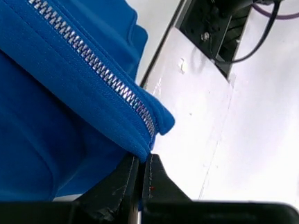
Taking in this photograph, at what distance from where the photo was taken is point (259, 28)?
0.49 meters

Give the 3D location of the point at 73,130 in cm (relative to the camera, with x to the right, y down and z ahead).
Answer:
(-4.3, 1.1, 15.3)

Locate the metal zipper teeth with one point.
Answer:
(79, 44)

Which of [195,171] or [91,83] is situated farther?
[195,171]

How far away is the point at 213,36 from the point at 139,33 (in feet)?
0.47

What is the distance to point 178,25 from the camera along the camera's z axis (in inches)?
14.59

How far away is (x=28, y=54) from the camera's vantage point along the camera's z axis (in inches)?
5.26

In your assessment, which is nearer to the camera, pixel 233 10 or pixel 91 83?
pixel 91 83

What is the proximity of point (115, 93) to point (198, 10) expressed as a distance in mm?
305

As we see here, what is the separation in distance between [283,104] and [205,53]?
0.23 m

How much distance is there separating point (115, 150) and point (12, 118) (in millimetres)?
62

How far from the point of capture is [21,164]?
0.15 meters

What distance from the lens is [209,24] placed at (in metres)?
0.40

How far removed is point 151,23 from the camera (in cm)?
35.0

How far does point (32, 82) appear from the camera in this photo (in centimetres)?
15.1

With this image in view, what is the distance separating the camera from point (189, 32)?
37.4 centimetres

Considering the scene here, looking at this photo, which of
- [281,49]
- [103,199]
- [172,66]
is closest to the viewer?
[103,199]

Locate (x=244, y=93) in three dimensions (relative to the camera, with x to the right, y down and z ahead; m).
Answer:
(0.155, -0.030, 0.446)
